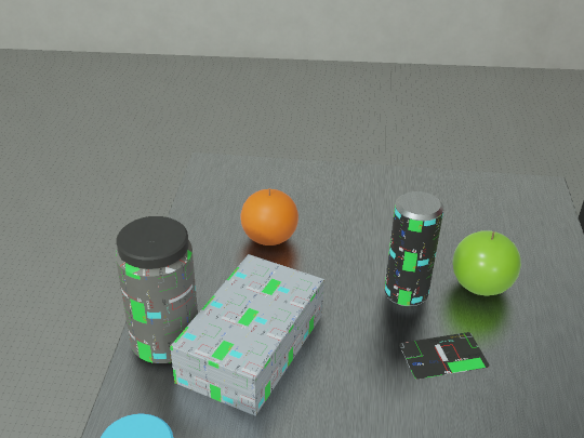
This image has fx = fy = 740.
> The box at (248, 333) to pixel (77, 370), how far? A rough figure will do. Tell me briefly.
Just about 120 centimetres.
> What is the distance between pixel (280, 342) and the card at (443, 355), measured point to point? A rough figure will do. Tell me briefly.
Roughly 19 centimetres.
> Estimate the distance from the camera to the card at (443, 355). A rough figure will do. Tell me briefly.
Close to 81 centimetres.
> Checking: how far is the box at (248, 333) from my camera right now? A rough figure will do. Tell me briefly.
About 76 centimetres from the camera.
> What's the camera depth reading for pixel (251, 394)? A rough figure will do. Tell me briefly.
73 centimetres, roughly.
